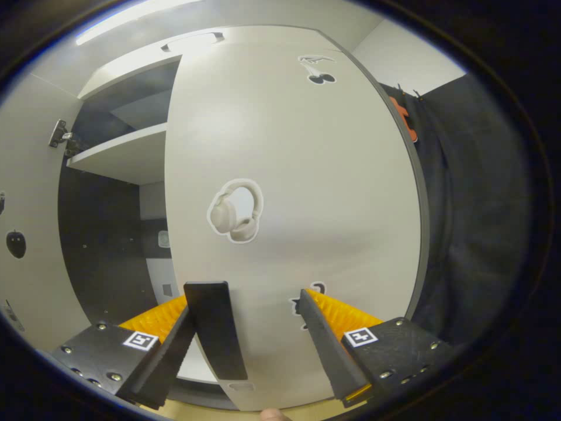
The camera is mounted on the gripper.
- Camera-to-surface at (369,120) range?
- 0.17 m
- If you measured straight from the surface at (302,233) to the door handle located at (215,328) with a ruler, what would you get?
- 0.11 m
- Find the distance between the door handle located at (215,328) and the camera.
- 0.11 m
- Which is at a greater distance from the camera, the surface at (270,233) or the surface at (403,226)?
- the surface at (403,226)
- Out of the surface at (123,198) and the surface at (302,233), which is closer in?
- the surface at (302,233)
